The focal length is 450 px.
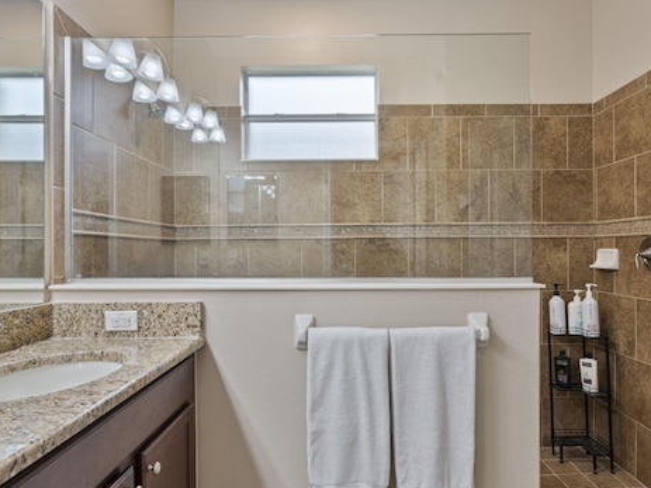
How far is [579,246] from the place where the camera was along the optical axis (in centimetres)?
270

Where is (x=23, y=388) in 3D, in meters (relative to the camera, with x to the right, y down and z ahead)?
(-0.85, 0.41, 1.27)

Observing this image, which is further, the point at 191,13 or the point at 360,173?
the point at 191,13

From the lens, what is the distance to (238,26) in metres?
2.85

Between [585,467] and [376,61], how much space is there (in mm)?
2494

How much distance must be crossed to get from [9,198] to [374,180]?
4.91 feet

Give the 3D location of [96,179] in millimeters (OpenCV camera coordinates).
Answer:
(-943, -266, 1880)

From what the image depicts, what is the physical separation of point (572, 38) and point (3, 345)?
329 cm

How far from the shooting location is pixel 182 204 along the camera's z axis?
2.23 meters

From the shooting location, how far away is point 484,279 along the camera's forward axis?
1.72 metres

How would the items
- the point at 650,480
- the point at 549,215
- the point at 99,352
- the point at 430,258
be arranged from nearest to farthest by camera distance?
the point at 99,352 → the point at 430,258 → the point at 650,480 → the point at 549,215

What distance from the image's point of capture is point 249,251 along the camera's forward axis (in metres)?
2.02

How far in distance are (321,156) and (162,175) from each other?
0.78 meters

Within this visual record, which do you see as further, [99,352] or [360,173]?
[360,173]

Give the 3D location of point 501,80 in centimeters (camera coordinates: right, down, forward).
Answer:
(77, -71, 193)

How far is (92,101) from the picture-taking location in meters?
1.85

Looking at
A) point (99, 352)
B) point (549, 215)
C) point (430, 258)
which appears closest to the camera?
point (99, 352)

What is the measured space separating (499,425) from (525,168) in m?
1.00

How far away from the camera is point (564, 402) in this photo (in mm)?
2708

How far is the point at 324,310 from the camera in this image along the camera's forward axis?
1618 mm

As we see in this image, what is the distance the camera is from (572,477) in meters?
2.35

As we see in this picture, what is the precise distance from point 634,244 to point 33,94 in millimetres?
2834

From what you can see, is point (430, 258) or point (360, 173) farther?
point (360, 173)
